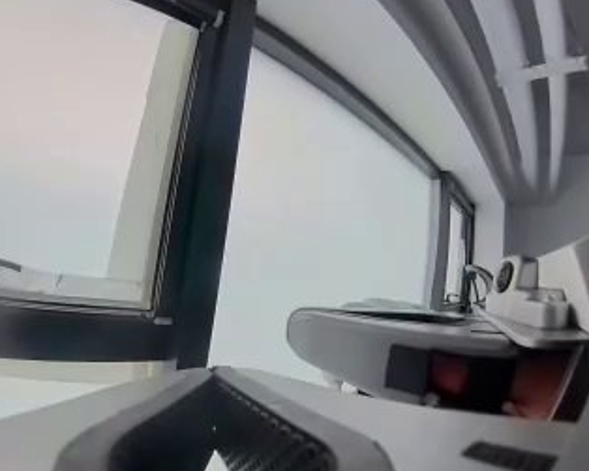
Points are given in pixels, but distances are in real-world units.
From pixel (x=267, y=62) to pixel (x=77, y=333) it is 35in.
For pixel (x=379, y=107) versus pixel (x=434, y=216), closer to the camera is pixel (x=379, y=107).
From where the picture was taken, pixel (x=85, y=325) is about 16in away.
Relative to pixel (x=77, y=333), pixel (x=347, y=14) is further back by 12in.
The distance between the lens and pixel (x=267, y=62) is 31in.
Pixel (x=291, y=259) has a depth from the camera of 34in.
